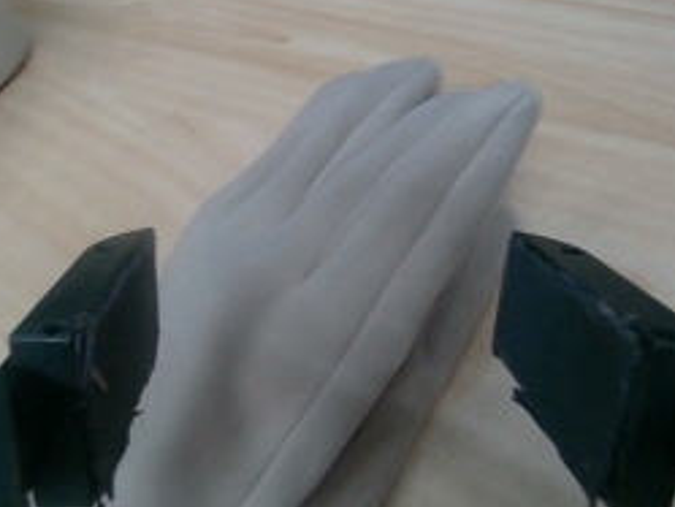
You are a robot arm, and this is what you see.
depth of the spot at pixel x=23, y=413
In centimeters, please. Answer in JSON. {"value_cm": 6.5}
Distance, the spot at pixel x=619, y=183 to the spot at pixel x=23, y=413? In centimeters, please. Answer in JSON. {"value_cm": 18.4}
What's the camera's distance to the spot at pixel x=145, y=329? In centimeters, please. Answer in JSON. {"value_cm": 8.9}
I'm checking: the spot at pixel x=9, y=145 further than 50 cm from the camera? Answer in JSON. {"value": false}
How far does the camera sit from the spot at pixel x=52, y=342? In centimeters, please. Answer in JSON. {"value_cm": 6.3}
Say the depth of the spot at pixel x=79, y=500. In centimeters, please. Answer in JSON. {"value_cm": 6.7}
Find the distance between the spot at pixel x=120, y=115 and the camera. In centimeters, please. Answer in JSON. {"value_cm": 26.1}
